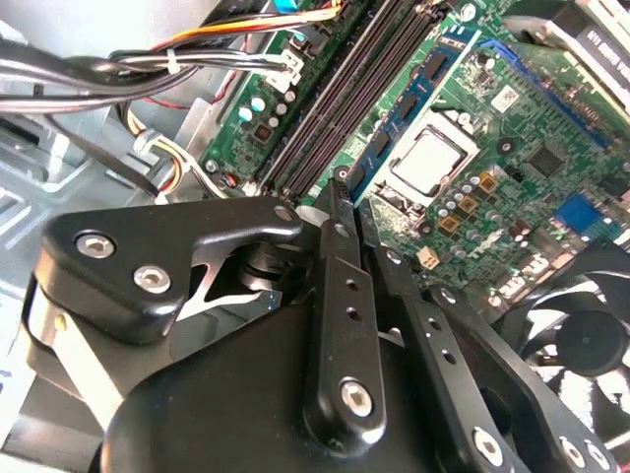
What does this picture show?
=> It shows a black gripper working with a memory module over a circuit board inside an open computer case.
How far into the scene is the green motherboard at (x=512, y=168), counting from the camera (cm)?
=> 25.5 cm.
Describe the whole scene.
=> A black robotic gripper reaches into an open computer case, with its fingertips at a blue memory module near the memory slots. A green circuit board with a silver processor fills much of the upper right. Bundled cables run across the metal case on the left, and a black fan sits at the lower right.
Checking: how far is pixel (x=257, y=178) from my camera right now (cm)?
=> 24.3 cm.
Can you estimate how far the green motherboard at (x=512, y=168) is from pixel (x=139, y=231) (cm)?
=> 24.4 cm.
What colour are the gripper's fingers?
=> Black
